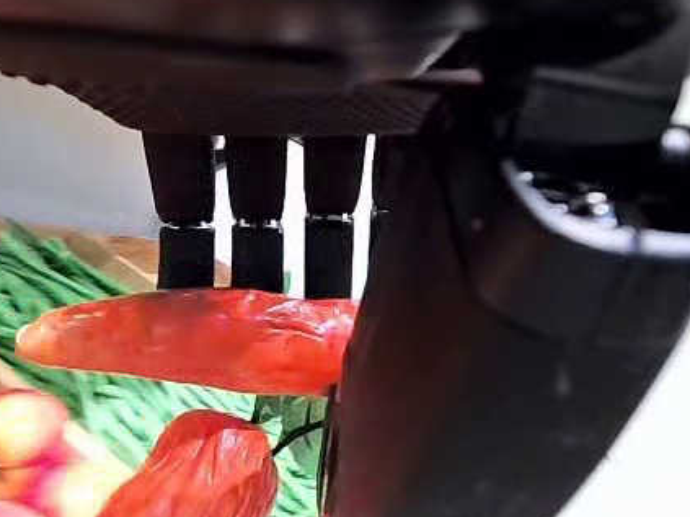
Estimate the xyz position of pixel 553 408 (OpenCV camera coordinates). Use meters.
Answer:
(0.025, 0.018, 0.063)

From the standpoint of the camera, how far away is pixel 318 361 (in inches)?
4.51

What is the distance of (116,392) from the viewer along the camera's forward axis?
0.406m

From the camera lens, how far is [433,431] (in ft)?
0.224

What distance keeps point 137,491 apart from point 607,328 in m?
0.102

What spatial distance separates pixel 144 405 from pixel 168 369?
0.336 meters

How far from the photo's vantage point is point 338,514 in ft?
0.298

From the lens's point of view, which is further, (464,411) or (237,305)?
(237,305)

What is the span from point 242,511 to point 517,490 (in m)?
0.065

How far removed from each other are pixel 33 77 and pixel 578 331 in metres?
0.074

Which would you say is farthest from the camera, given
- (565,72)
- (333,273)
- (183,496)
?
(333,273)

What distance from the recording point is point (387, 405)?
71 millimetres

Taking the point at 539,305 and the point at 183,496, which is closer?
the point at 539,305

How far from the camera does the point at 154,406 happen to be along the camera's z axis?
16.33 inches

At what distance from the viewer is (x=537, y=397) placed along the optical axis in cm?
6.3

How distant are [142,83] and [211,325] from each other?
0.212 ft

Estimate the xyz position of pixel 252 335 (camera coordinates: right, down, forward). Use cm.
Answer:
(-2.2, 1.8, 11.5)

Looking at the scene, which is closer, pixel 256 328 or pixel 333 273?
pixel 256 328

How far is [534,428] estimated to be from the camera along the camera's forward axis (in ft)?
0.213

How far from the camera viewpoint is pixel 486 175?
0.055m

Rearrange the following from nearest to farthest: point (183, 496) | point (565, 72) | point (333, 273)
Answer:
point (565, 72), point (183, 496), point (333, 273)

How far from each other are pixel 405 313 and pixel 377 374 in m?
0.012

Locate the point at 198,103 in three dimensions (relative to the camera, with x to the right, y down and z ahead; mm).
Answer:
(-23, -24, 76)
